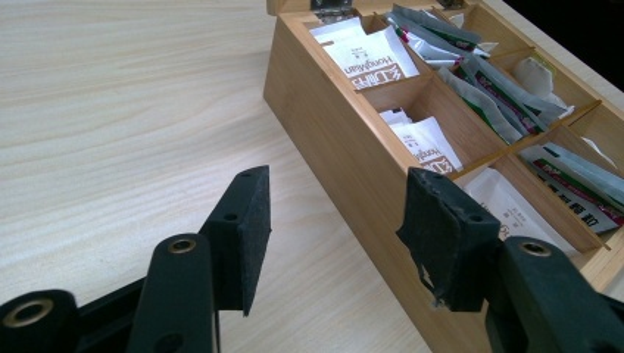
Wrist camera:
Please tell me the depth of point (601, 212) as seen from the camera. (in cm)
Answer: roughly 18.0 cm
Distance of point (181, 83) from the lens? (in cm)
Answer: roughly 25.5 cm
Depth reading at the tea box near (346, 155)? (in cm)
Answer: roughly 19.5 cm
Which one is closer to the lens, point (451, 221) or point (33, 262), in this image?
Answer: point (451, 221)
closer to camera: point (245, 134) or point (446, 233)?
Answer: point (446, 233)
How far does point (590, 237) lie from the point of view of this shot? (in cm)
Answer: roughly 16.7 cm
